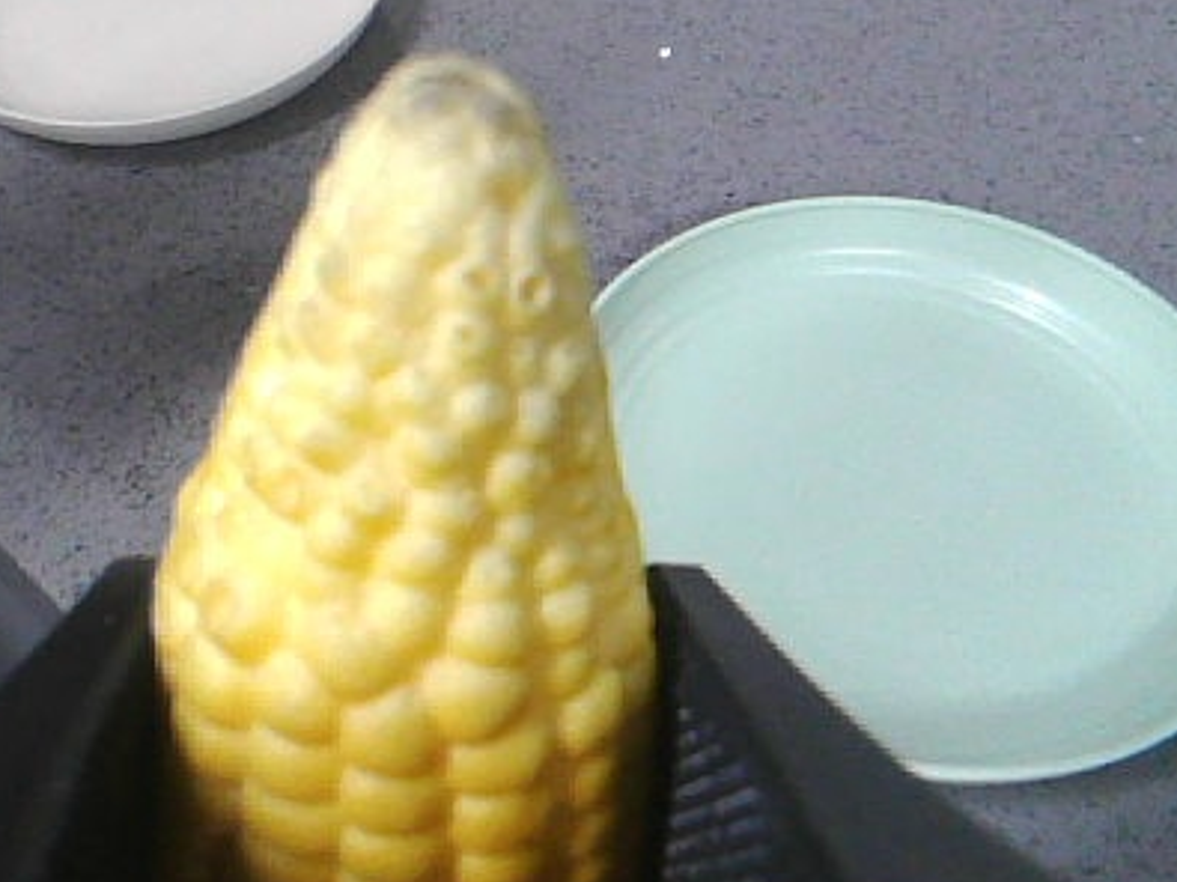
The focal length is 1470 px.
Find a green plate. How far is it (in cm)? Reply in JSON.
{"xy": [987, 484], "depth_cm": 42.0}
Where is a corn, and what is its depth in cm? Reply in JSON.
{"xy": [403, 618], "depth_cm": 9.1}
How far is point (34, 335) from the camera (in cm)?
50.8
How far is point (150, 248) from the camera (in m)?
0.532
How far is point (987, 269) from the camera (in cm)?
46.5
